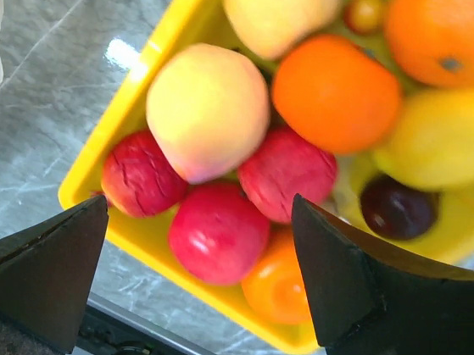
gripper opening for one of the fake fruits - 7 centimeters.
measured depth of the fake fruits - 19 centimeters.
